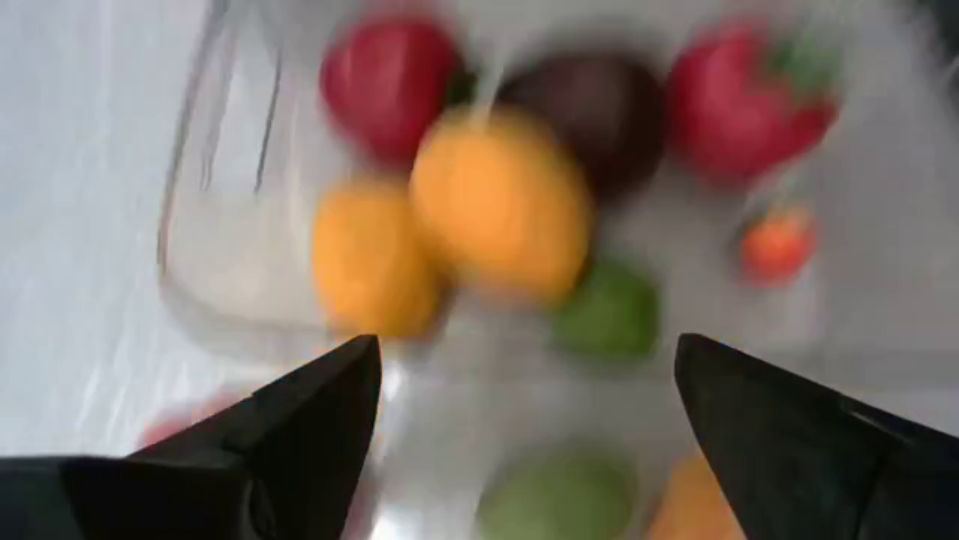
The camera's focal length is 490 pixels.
**From the tips of the fingers, how far forward along the approach axis is the red apple (cm)?**
Roughly 10.7 cm ahead of the tips.

**How much more must the gripper move forward for its fingers to be level with the yellow-orange fruit (cm)?**
Approximately 7.1 cm.

**up or down, end-effector frame, gripper line to the yellow-orange fruit, how far
I need it in cm.**
About 2.1 cm up.

